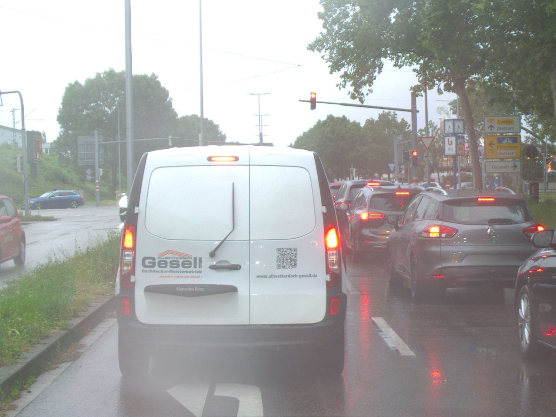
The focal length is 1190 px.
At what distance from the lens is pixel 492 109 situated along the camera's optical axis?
153 feet

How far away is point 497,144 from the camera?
46.7 meters

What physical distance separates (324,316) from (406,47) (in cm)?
4653

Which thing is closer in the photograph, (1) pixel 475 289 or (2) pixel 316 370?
(2) pixel 316 370

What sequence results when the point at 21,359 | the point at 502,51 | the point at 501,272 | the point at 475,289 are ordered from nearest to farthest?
the point at 21,359 < the point at 501,272 < the point at 475,289 < the point at 502,51

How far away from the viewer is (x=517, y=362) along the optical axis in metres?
14.6

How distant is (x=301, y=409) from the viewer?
8382mm

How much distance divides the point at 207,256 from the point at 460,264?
21.3ft

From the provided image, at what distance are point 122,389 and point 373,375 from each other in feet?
6.01

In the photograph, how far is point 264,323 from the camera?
28.5ft

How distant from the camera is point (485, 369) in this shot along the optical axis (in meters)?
14.5

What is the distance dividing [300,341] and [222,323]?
1.91 feet

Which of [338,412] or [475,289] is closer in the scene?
[338,412]

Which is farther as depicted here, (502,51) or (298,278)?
(502,51)

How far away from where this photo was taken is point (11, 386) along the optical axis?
8.37 m

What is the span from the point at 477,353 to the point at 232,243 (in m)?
6.64

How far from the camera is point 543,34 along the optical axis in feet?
119

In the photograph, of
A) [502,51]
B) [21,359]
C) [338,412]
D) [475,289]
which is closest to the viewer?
[338,412]

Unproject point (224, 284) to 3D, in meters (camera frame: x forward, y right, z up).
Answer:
(8.71, -0.39, -0.55)

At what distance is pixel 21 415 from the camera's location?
25.7 ft

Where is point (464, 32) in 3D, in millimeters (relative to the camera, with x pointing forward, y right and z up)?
(37768, 5918, 5550)

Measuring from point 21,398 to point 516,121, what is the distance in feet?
132

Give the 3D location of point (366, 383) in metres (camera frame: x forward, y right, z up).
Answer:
(8.69, 0.64, -1.27)
